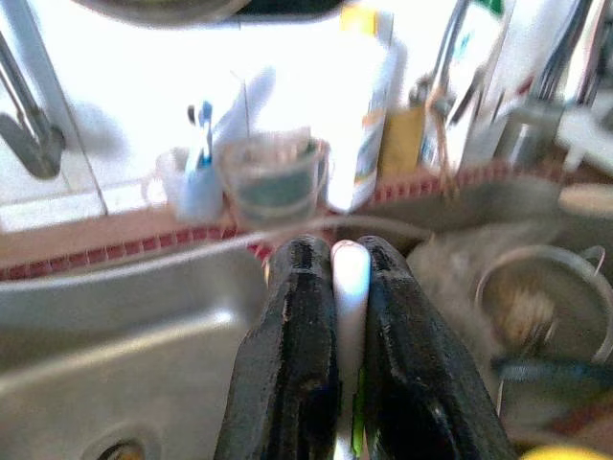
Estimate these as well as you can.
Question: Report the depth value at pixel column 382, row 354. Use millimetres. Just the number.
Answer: 63

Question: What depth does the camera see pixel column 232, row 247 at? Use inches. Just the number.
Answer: 17.3

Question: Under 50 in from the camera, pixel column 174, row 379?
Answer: yes

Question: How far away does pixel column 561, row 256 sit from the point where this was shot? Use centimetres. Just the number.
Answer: 52.7

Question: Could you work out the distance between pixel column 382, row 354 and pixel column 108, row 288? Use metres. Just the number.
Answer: 0.443

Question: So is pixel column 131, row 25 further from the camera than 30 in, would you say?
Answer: no

